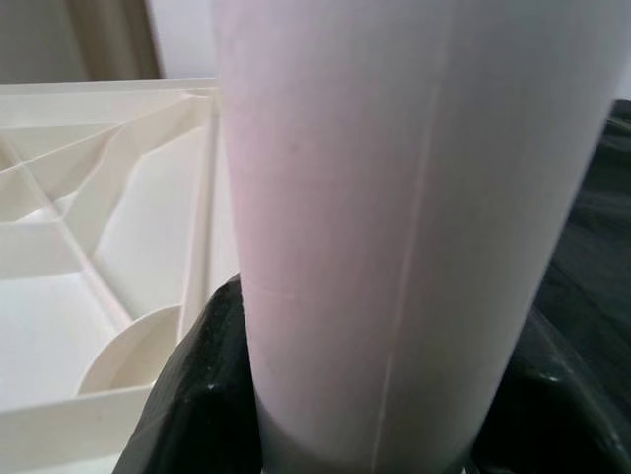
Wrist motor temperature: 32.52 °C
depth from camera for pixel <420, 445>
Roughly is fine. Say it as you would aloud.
Six centimetres.
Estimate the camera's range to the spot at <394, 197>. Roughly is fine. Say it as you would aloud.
Five centimetres.
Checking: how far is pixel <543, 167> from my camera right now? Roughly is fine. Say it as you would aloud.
Five centimetres.
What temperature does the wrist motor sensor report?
The wrist motor sensor reports 32.52 °C.
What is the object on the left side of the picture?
A white tray with compartments
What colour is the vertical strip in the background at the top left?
The vertical strip is brown.
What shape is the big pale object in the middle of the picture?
It is round-sided like a cup, and narrows towards the bottom.
